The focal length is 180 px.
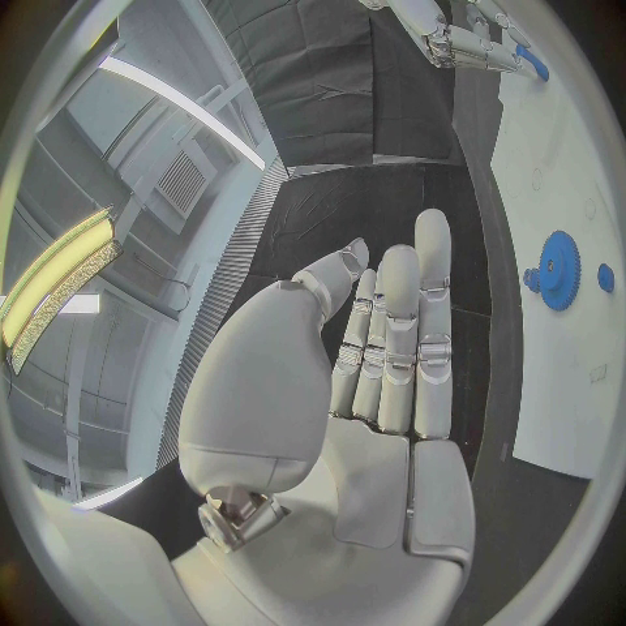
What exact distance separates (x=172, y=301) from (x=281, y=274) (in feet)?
4.051

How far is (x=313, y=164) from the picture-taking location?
1070mm

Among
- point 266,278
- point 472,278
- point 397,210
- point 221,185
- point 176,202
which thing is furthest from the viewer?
point 221,185

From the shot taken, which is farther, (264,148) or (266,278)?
(264,148)

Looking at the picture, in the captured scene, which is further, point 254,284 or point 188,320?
point 188,320

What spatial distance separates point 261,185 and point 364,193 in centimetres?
112.6

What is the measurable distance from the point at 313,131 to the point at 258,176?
3.173 ft

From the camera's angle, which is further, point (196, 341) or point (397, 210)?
point (196, 341)

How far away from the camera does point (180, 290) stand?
4.542ft

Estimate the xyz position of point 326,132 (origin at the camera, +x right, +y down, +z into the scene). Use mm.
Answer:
(60, -877, 847)

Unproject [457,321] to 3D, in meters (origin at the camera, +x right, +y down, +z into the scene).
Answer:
(0.607, 0.024, 0.624)

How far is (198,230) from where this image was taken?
146.9 centimetres

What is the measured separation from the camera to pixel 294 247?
39.52 inches

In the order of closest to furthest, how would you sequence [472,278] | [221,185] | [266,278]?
[472,278] < [266,278] < [221,185]

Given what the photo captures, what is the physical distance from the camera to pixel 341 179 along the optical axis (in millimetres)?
1000

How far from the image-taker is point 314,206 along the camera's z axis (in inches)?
40.27

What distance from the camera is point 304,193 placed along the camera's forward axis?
3.589 feet

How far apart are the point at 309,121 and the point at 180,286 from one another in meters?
1.556

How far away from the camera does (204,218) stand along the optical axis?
4.881 ft

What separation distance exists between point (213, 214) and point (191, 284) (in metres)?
0.615

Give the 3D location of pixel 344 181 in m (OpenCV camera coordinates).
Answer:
(0.177, -0.666, 0.982)

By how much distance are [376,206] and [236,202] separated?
4.505ft

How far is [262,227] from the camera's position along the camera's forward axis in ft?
4.298
